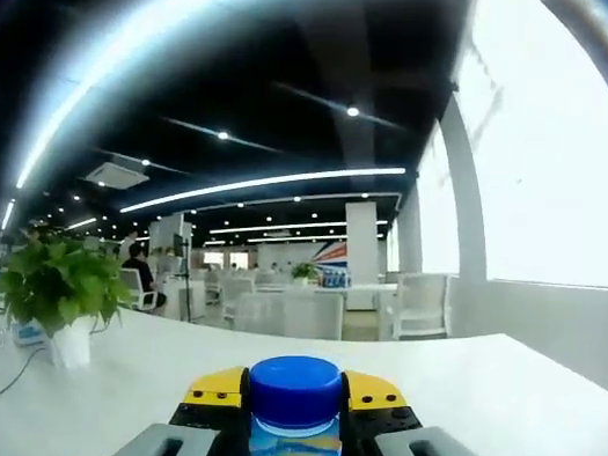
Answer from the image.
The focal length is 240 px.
Kindly provide the distance between the surface at (339, 67) and the surface at (276, 396).
=> The surface at (276, 396) lies at a distance from the surface at (339, 67) of about 265 cm.
Kindly provide the distance between the surface at (410, 155) and the surface at (139, 429).
=> The surface at (139, 429) lies at a distance from the surface at (410, 155) of about 409 cm.
Kindly provide the distance between the surface at (273, 87) and the surface at (209, 72).
=> The surface at (209, 72) lies at a distance from the surface at (273, 87) of about 71 cm.
The surface at (139, 429): more than 14 cm from the lens or not? Answer yes or no.
=> Yes
Where along the depth axis is the surface at (339, 67), counting from the camera?
=> The surface at (339, 67) is at a depth of 208 cm.
For this image, is the surface at (410, 155) less than 600 cm away from the camera? Answer yes or no.
=> Yes
Which has the lower depth value, the surface at (276, 396) or the surface at (176, 308)?
=> Comparing how far the surface at (276, 396) and the surface at (176, 308) are from the camera, the nearer is the surface at (276, 396).
Give the depth of the surface at (209, 72) relative to the camera.
=> The camera's distance to the surface at (209, 72) comes out to 199 cm.
